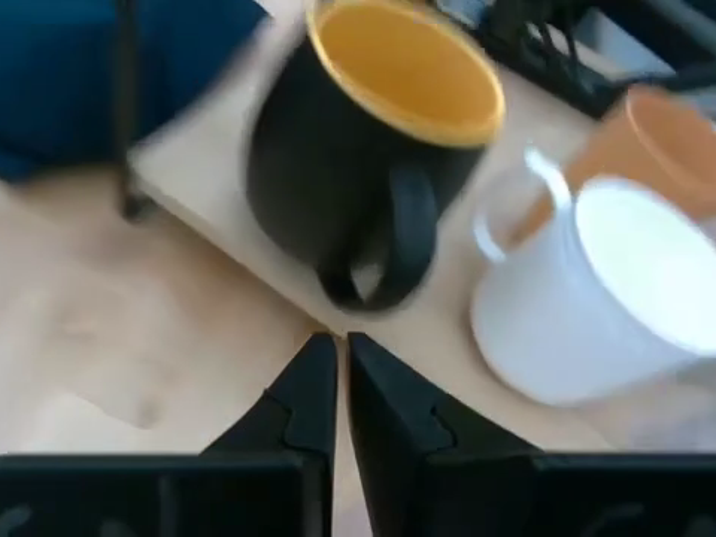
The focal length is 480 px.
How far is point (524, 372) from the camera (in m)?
0.243
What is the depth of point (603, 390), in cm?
23.3
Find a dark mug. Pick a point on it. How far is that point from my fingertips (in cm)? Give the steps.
Where the fingertips would meet: at (342, 357), depth ≈ 11.0 cm
Dark mug: at (378, 124), depth ≈ 17.2 cm
Forward = object depth − fingertip depth = 17.2 − 11.0 = 6.2 cm
Right of the fingertips ≈ 1.9 cm
Down from the fingertips ≈ -7.2 cm
Distance = √(forward² + right² + down²) = √(6.2² + 1.9² + (-7.2)²) = 9.7 cm
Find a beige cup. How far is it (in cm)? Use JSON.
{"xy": [627, 148], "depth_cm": 24.5}
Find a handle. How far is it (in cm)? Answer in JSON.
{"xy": [543, 169], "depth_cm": 24.6}
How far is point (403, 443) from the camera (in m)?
0.065
